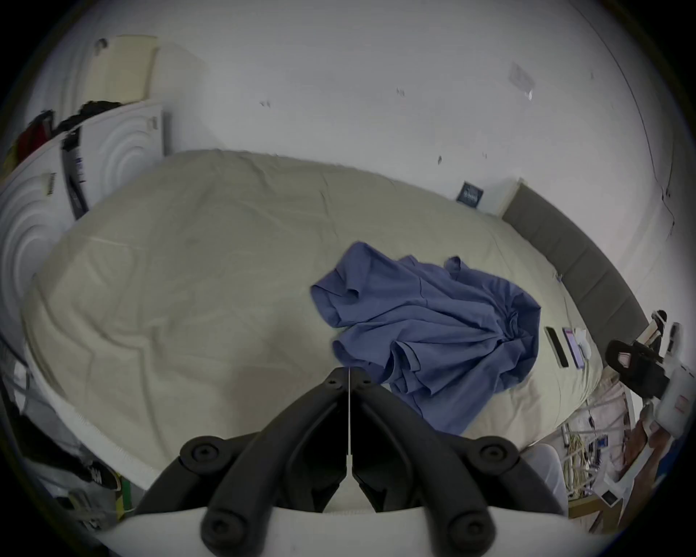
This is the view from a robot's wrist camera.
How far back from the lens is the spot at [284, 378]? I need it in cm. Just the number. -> 20
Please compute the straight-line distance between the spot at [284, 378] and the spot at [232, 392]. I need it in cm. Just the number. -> 6
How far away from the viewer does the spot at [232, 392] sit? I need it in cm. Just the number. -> 17
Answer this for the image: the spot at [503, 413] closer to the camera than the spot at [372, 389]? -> no
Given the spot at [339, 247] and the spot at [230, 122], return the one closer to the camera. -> spot at [339, 247]
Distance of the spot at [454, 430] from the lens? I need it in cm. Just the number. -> 19
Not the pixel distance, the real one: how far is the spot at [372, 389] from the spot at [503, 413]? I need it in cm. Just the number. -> 32
